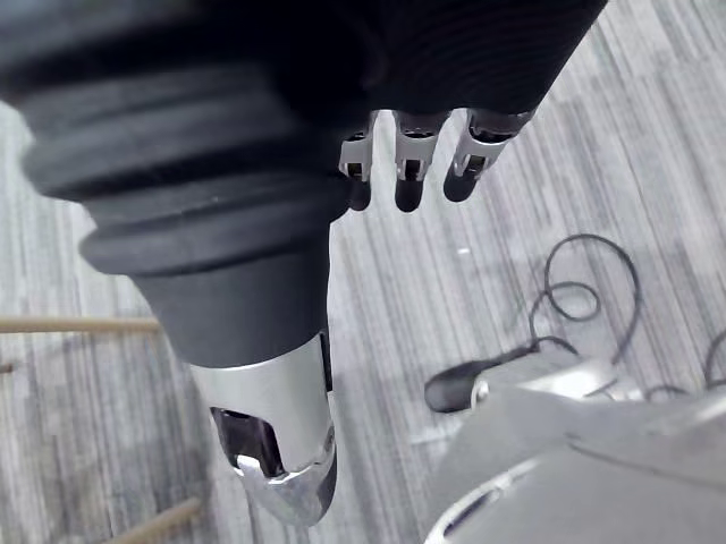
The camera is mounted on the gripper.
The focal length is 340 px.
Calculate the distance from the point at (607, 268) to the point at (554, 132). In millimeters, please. 260mm
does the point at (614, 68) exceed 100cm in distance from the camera no
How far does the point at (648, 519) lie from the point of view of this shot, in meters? 0.170m
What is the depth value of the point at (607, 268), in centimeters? 56.8cm
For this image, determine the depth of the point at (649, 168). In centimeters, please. 57.9cm
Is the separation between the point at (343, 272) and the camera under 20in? no
